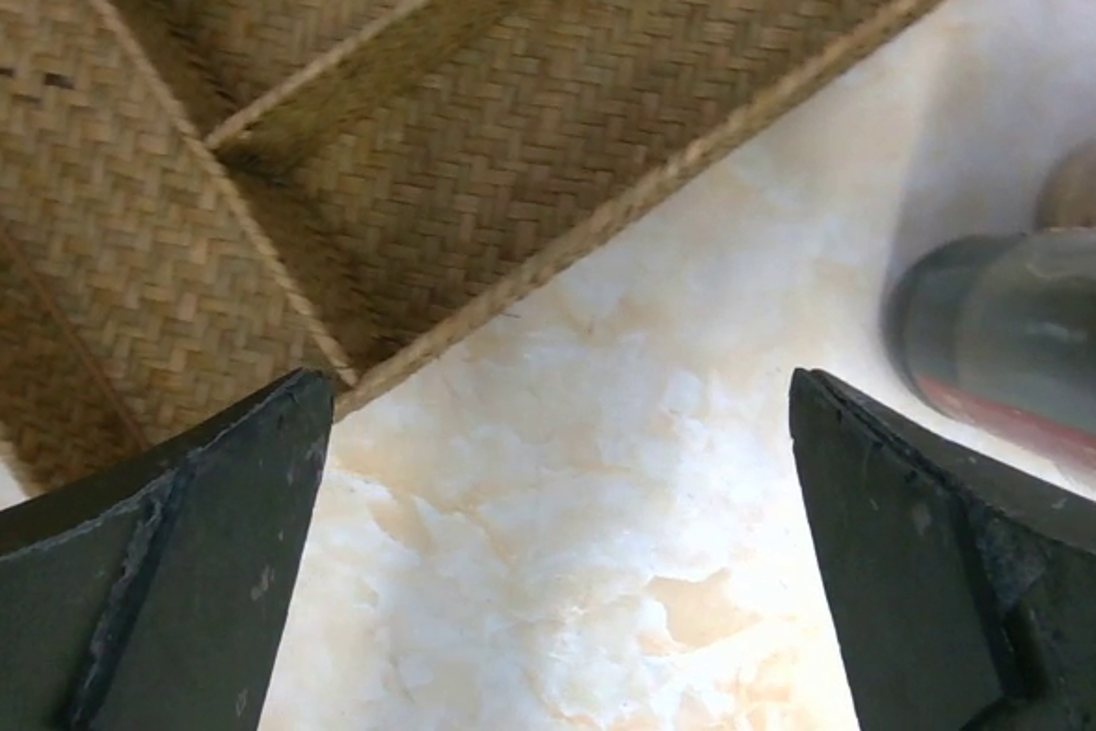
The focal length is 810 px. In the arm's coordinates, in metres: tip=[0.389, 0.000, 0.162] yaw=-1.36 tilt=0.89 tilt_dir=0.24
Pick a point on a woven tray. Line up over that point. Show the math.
Woven tray: pixel (360, 153)
Going straight down, the gripper lands at: (568, 346)
Gap right in the image ≈ -0.076 m
Gap up in the image ≈ 0.069 m
Image right, in the arm's axes = (cos(yaw), sin(yaw)) = (cos(-1.36), sin(-1.36)) = (0.209, -0.978)
Image up, in the arm's axes = (-sin(yaw), cos(yaw)) = (0.978, 0.209)
Move = gap right × image right + gap up × image up = -0.076 × (0.209, -0.978) + 0.069 × (0.978, 0.209) = (0.052, 0.089) m
Goal = tip + move = (0.389, 0.000) + (0.052, 0.089) = (0.441, 0.089) m
Distance to move = √(0.052² + 0.089²) = 0.103 m
Already lined up (within 0.02 m)? 0.103 ≥ 0.02, so no
